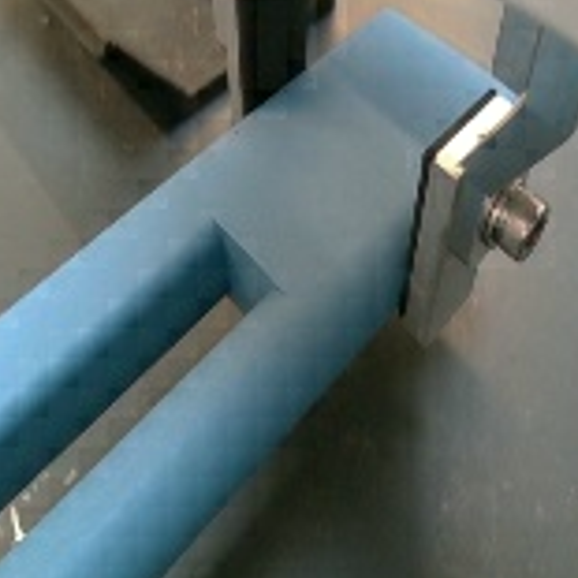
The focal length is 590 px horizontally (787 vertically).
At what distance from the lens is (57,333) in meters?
0.113

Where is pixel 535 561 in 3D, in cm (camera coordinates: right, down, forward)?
(6.2, 5.1, 14.1)

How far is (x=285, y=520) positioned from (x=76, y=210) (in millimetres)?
115

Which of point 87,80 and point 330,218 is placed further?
point 87,80

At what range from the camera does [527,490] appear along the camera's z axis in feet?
0.492

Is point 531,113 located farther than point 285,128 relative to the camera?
No

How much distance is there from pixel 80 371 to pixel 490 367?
114 millimetres

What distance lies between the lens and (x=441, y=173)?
0.337ft

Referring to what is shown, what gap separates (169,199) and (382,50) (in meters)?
0.066

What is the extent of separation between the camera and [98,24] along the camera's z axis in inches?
7.79

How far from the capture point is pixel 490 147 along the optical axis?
10.0 cm

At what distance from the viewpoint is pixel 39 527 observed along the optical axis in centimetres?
9.9

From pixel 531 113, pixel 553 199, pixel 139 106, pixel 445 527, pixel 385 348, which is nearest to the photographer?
pixel 531 113

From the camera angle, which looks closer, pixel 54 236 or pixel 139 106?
pixel 54 236

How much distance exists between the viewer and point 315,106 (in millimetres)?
146

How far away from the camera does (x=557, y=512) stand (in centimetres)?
14.7

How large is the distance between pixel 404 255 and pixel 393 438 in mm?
50

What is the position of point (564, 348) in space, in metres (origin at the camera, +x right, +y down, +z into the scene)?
(0.082, 0.013, 0.170)

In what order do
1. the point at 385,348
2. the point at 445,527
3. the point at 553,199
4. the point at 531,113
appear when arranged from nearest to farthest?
1. the point at 531,113
2. the point at 445,527
3. the point at 385,348
4. the point at 553,199

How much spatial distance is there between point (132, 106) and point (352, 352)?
149mm

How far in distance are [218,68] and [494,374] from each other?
0.447 feet

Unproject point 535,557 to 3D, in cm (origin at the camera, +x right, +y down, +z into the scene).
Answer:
(6.2, 5.1, 14.2)

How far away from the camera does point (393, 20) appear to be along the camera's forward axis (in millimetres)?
164
